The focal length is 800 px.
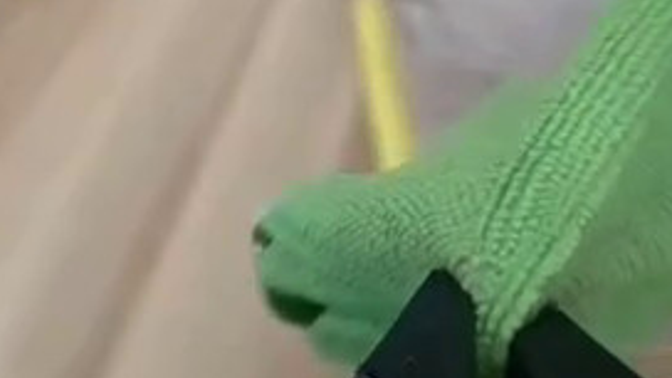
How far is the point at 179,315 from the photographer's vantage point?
0.29m

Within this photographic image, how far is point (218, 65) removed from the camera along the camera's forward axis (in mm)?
338

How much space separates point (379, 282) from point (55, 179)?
23.0 cm

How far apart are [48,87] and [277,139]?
9.9 centimetres

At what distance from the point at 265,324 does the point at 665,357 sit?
5.48 inches

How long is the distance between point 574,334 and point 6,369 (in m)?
0.25

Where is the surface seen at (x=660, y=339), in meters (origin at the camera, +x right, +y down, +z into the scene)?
(0.113, 0.052, 0.270)

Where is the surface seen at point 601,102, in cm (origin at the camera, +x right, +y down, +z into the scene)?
(3.8, -1.2, 11.0)

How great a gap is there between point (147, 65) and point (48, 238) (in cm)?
8.2

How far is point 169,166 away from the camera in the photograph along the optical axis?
1.040ft

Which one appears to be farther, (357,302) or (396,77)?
(396,77)

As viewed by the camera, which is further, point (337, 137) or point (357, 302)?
point (337, 137)

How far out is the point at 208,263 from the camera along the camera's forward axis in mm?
297

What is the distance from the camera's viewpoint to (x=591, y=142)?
10.7 centimetres

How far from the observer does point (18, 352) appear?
28.7cm

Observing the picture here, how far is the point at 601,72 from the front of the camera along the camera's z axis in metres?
0.11

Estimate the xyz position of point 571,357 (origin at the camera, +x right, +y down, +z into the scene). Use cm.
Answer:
(2.4, 1.7, 7.9)

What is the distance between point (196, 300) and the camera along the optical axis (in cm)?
29.1

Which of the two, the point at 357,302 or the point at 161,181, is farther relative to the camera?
the point at 161,181

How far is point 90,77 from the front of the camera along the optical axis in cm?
33.9

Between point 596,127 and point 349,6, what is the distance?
253 millimetres
